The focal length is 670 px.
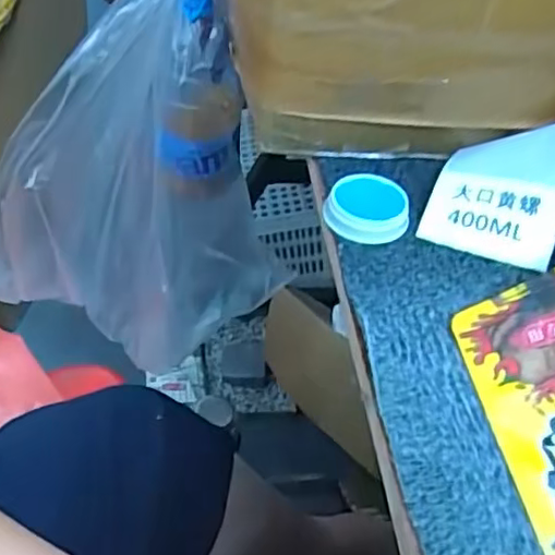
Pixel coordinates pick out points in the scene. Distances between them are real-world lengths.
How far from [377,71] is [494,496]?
30.3 centimetres

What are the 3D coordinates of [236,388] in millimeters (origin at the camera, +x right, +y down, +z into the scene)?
(-77, 195, 1181)

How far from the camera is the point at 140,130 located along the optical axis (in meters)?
0.765

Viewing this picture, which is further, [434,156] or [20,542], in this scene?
[434,156]

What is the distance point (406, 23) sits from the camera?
0.480 m

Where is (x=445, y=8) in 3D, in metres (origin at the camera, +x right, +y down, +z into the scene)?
(0.112, -0.184, 0.474)

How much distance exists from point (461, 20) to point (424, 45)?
0.028 m

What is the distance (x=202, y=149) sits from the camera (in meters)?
0.741

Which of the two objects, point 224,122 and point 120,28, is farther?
point 224,122

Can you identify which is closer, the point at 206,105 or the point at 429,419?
the point at 429,419

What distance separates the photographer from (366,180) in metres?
0.524

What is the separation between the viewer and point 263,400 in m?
1.181

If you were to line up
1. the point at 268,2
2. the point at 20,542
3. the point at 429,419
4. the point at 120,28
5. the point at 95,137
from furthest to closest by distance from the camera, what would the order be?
the point at 95,137 → the point at 120,28 → the point at 268,2 → the point at 429,419 → the point at 20,542

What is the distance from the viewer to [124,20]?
64.4cm

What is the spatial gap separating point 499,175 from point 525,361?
0.159m

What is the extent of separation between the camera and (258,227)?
1.226 meters

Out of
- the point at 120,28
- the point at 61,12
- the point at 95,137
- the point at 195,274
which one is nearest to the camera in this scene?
the point at 120,28

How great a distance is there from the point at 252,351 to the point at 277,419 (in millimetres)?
155

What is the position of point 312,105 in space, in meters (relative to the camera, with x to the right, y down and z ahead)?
(0.025, -0.134, 0.529)

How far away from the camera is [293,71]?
1.710ft

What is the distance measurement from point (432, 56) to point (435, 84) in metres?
0.026

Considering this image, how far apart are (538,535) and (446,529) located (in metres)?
0.047

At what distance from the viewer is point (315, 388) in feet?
3.469
